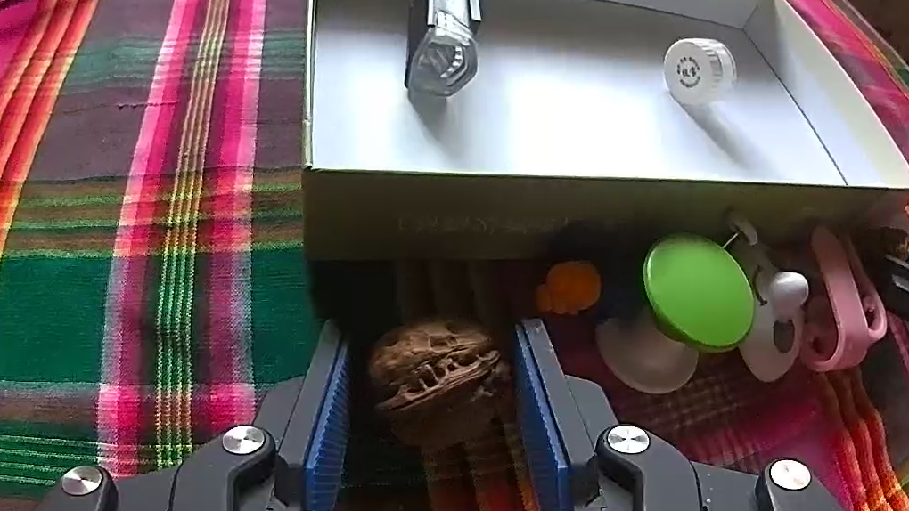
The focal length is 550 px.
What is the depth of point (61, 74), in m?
0.164
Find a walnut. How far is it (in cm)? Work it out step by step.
Location: (436, 379)
Endpoints: (374, 397), (507, 369)
Span in pixels = √((507 − 374)² + (397 − 369)²) = 136 px
Actual span ≈ 2.8 cm
Depth = focal length × actual span ÷ span in pixels = 550 × 2.8 ÷ 136 = 11.3 cm
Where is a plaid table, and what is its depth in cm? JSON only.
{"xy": [77, 214], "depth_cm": 13.3}
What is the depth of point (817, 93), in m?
0.224
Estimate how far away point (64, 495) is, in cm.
5.8
